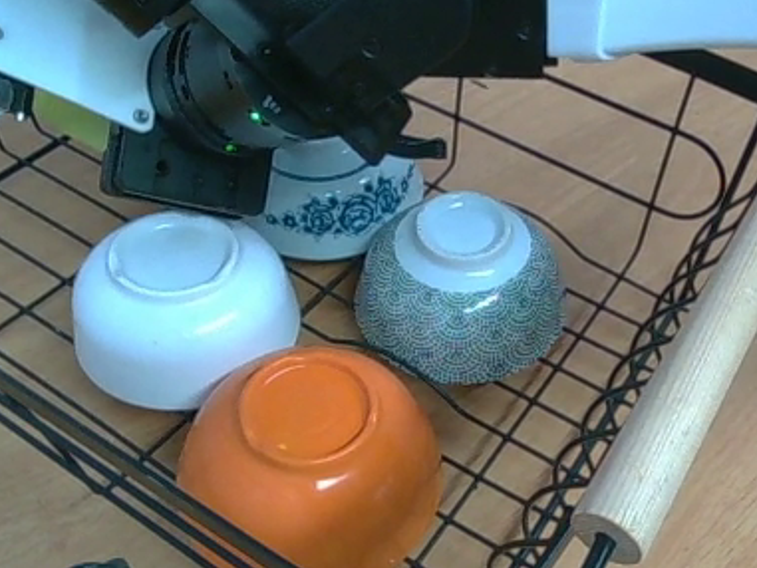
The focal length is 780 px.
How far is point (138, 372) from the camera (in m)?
0.36
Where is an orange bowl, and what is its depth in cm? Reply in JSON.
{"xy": [306, 461], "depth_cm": 30.3}
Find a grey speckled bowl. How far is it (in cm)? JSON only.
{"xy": [459, 288], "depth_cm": 38.2}
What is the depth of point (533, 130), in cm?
57.4
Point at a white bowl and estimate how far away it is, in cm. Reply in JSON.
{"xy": [183, 304], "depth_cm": 35.7}
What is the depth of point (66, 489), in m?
0.37
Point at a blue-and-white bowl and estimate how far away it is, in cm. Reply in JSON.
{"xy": [328, 199], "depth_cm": 42.7}
